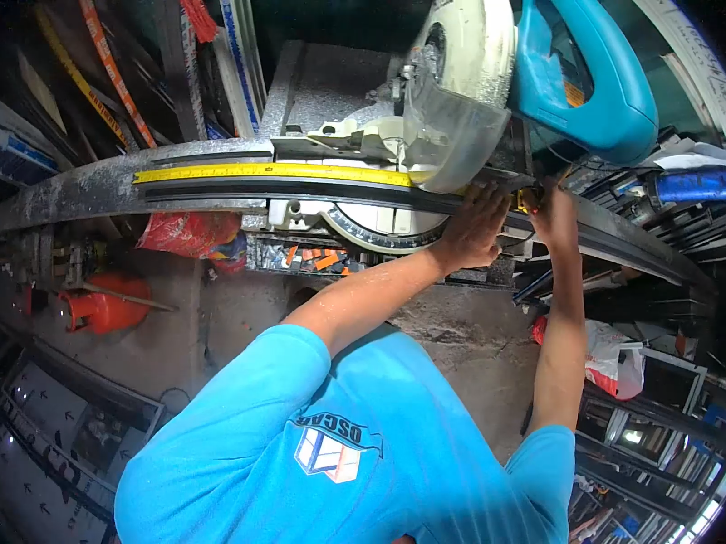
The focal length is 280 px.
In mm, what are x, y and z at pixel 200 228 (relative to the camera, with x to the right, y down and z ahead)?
(-555, -156, 837)

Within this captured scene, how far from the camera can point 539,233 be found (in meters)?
0.371

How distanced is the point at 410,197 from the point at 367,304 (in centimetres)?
24.5

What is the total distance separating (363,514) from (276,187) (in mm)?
475

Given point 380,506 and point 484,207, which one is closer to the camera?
point 380,506

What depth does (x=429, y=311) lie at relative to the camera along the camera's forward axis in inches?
55.90

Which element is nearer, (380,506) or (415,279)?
(380,506)

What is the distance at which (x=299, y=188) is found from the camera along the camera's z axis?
463 millimetres

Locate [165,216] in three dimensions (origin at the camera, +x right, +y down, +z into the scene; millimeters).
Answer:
(-616, -185, 701)

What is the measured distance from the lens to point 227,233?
96.2cm

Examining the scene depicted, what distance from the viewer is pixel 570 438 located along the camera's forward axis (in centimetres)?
23.8

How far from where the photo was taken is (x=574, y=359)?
300 millimetres

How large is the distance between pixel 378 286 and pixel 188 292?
4.274 feet

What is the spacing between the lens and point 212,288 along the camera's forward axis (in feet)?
4.273

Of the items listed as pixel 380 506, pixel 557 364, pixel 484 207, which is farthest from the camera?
pixel 484 207

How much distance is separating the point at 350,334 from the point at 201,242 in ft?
2.557

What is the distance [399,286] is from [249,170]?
312mm

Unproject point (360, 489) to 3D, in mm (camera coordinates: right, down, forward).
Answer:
(0, 154, 153)

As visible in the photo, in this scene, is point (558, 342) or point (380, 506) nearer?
point (380, 506)

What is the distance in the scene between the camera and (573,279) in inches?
13.01

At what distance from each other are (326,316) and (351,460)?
0.154 metres

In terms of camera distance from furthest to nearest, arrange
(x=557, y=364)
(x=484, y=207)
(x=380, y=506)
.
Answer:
(x=484, y=207)
(x=557, y=364)
(x=380, y=506)

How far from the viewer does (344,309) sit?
0.306 meters
